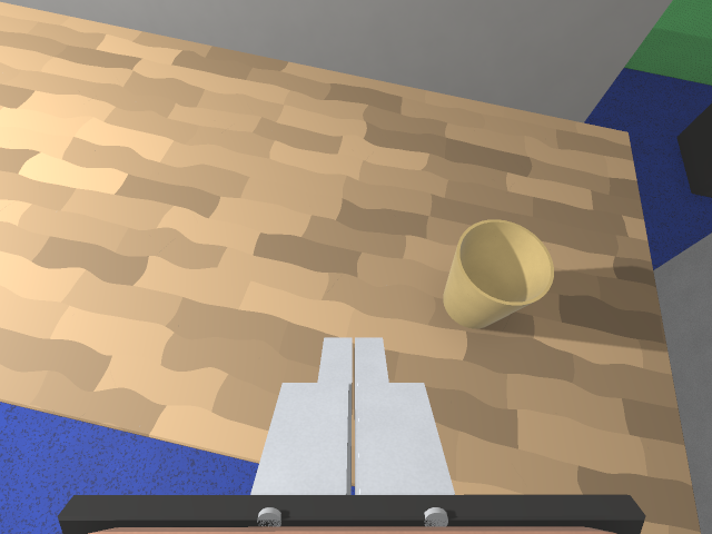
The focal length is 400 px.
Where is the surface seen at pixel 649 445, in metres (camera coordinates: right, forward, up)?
(0.288, 0.394, -0.175)

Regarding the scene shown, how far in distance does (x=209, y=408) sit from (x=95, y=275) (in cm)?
19.8

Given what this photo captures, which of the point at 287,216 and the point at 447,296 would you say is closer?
the point at 447,296

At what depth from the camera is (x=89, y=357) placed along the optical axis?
39.2cm

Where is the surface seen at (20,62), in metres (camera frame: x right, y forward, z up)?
(-0.486, 0.582, 0.296)

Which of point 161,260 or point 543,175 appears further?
point 543,175

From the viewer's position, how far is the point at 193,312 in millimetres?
422

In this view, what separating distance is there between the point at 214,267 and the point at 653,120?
6.073ft

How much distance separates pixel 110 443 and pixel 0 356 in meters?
0.63

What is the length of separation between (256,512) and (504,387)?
0.38 meters

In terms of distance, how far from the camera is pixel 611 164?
579mm

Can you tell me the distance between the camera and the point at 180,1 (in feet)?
2.48

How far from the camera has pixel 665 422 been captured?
1.334 feet

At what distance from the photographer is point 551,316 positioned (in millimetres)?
454

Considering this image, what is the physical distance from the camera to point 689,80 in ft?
5.69

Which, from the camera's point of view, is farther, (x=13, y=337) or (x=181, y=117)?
(x=181, y=117)

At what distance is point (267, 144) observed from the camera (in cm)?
54.4
